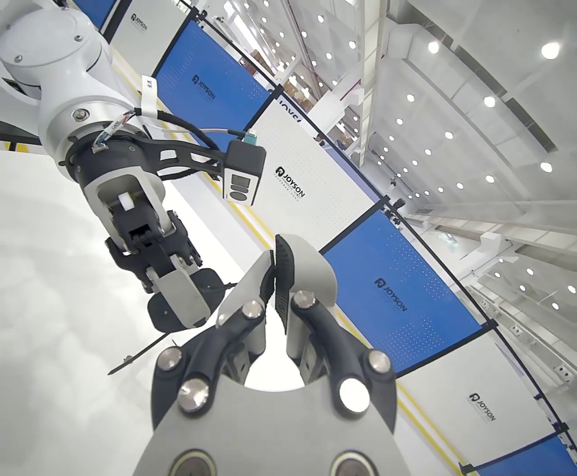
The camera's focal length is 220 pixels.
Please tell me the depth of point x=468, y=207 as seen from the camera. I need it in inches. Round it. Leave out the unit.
179
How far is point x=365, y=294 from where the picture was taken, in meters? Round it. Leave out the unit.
1.46
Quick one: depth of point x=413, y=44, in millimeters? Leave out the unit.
2909
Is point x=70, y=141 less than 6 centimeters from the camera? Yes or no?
no
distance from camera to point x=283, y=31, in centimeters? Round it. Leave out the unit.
443
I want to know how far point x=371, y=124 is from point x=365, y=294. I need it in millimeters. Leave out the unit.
4756
